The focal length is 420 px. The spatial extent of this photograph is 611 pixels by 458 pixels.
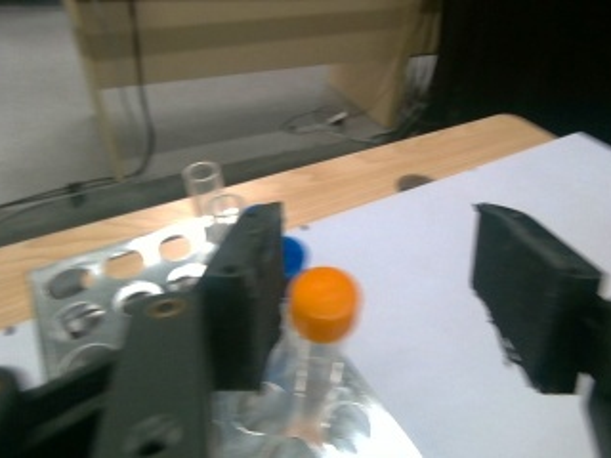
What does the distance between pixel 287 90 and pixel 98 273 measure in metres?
2.148

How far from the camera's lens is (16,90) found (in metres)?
2.051

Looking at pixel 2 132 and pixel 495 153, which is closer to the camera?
pixel 495 153

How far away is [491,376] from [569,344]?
19.4cm

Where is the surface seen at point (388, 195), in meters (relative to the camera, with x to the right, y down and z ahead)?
(0.084, -0.033, 0.410)

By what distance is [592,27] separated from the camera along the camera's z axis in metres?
1.004

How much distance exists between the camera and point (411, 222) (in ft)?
1.142

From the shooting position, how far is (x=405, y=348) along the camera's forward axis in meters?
0.254

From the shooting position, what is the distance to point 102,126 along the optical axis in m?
1.421

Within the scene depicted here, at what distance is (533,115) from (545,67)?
14.0 centimetres

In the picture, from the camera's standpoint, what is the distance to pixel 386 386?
9.24 inches

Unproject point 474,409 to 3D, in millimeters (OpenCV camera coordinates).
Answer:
(96, 102, 226)

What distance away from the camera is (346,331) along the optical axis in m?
0.119

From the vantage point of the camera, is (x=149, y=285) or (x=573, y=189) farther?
(x=573, y=189)

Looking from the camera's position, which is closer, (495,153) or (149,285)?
(149,285)

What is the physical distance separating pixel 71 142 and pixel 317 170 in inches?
63.62

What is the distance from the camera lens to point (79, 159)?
1629mm
